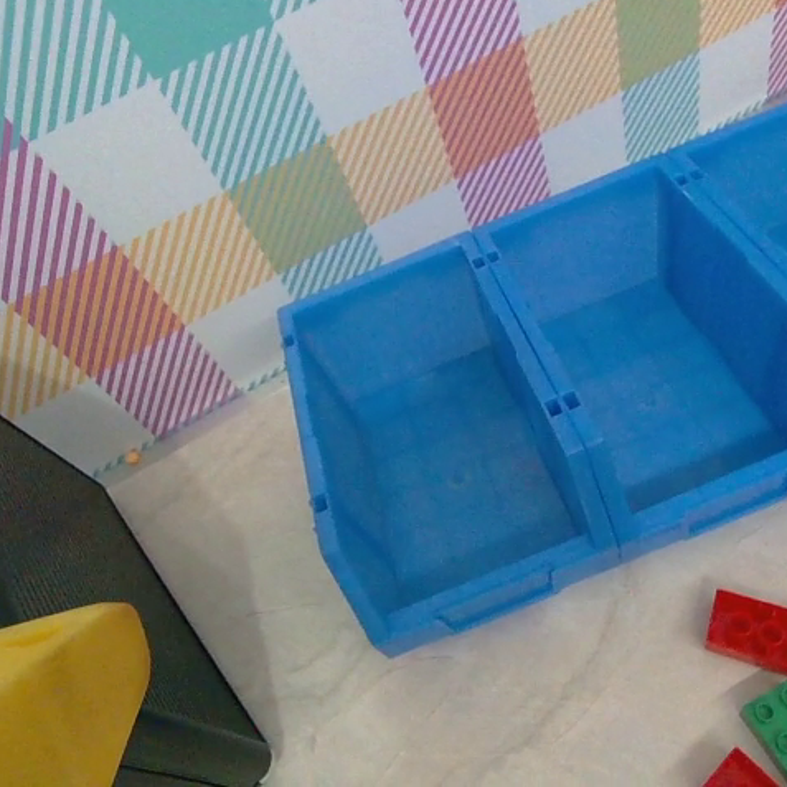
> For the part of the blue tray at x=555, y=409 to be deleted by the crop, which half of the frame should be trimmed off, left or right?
right
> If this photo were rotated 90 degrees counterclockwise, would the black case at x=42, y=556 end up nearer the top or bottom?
bottom
